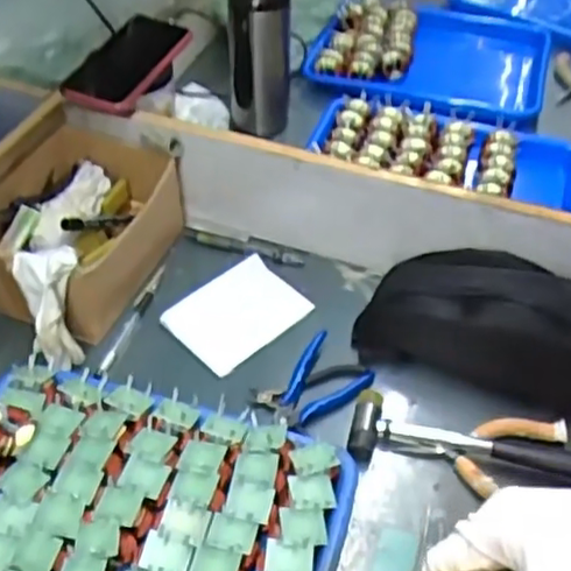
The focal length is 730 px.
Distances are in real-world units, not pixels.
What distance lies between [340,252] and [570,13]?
29.84 inches

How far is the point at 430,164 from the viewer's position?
88.7 centimetres

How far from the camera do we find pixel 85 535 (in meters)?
0.552

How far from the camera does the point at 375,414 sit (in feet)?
2.155

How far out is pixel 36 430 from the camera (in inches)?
24.22

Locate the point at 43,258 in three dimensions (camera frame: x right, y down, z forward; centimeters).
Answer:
(-22.1, -2.5, 67.2)

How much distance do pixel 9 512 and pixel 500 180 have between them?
0.630 m

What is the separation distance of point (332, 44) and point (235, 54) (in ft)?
0.752

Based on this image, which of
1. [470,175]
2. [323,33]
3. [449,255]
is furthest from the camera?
[323,33]

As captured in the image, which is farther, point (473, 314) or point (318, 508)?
point (473, 314)

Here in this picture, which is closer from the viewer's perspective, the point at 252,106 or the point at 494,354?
the point at 494,354

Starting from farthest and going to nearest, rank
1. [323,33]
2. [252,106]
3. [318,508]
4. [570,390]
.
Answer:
[323,33] > [252,106] > [570,390] > [318,508]

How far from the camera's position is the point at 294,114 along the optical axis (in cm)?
106.5

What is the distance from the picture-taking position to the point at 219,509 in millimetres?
583

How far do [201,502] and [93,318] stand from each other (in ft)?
0.783

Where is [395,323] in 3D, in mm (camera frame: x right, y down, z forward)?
(104, 36, 694)

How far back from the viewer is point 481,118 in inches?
38.00

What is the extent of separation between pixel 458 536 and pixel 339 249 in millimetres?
455

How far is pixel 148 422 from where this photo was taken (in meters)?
0.629

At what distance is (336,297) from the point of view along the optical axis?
788 millimetres

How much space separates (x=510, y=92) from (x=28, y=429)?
87.4 centimetres

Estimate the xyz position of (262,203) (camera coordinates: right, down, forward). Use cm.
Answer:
(-2.5, -9.0, 80.1)

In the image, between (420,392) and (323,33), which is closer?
(420,392)
